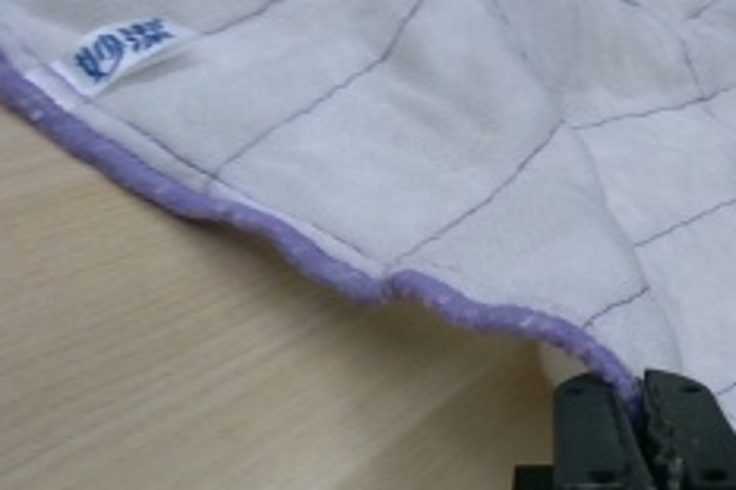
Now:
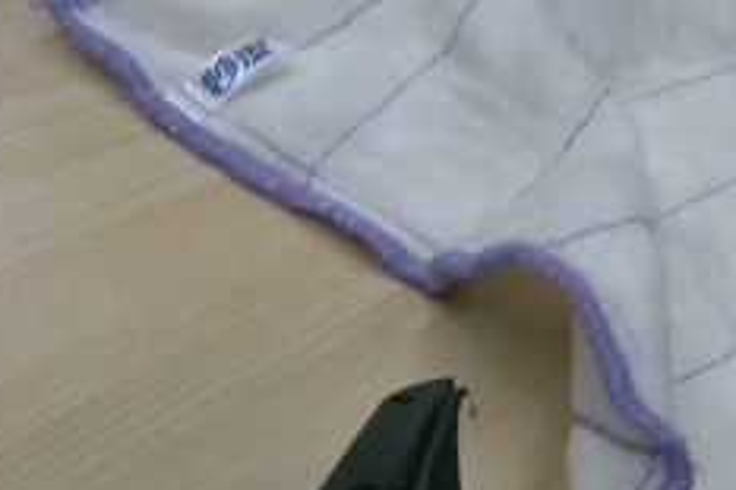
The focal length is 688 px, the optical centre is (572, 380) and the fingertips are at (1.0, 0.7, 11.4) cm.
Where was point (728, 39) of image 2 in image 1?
[671, 76]
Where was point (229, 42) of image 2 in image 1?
[114, 19]
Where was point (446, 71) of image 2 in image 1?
[383, 79]
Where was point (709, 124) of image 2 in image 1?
[655, 162]
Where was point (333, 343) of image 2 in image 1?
[235, 387]
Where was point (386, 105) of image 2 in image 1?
[311, 110]
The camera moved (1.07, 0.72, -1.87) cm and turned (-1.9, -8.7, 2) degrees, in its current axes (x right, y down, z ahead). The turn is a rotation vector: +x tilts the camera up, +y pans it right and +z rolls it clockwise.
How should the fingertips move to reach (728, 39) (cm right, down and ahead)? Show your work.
Match in image 1: (671, 76)
Lens distortion: small
With the camera's turn undone = (671, 76) rotated by (1.9, 8.7, -2) degrees = (772, 32)
Disparity in x = 772 - 728 = 44 px
Pixels from centre = 772 - 572 = 200 px
Depth = (focal length * move right - pixels from centre * move ahead) / disparity = (688 * 1.07 - 200 * (-1.87)) / 44 = (736.16 - (-374)) / 44 = 1110.16 / 44 = 25.2 cm
Right of the camera = (x - centre x) * depth / focal length = (728 - 572) * 25.2 / 688 = 5.7 cm
Down from the camera = (y - centre y) * depth / focal length = (39 - 380) * 25.2 / 688 = -12.5 cm
Offset = (right, down, depth) - fingertips = (5.7, -12.5, 25.2) - (1.0, 0.7, 11.4) = (4.7, -13.2, 13.8) cm
Between the fingers? no
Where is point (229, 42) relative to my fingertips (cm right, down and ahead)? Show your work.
Match in image 1: (114, 19)
Lens distortion: small
With the camera's turn undone = (114, 19) rotated by (1.9, 8.7, -2) degrees = (234, 35)
Disparity in y = 35 - 42 = -7 px, too small to triangulate
Depth: about 19.4 cm
Right of the camera = (x - centre x) * depth / focal length = (229 - 572) * 19.4 / 688 = -9.7 cm
Down from the camera = (y - centre y) * depth / focal length = (42 - 380) * 19.4 / 688 = -9.5 cm
Offset = (right, down, depth) - fingertips = (-9.7, -9.5, 19.4) - (1.0, 0.7, 11.4) = (-10.7, -10.2, 8.0) cm
Between the fingers? no
